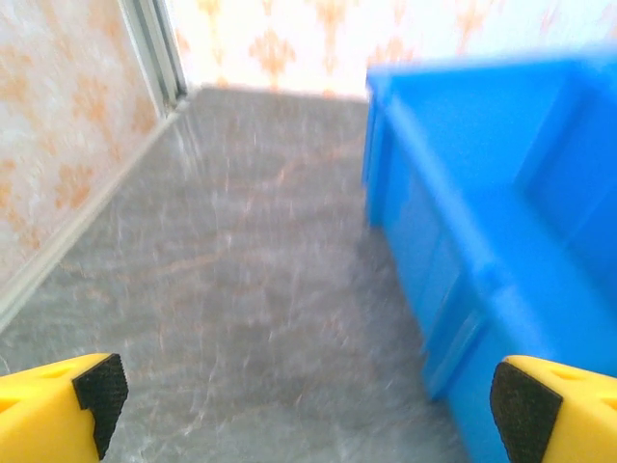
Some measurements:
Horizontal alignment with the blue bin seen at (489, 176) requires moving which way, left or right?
Right.
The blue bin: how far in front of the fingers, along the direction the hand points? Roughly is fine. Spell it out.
Twenty-four centimetres.
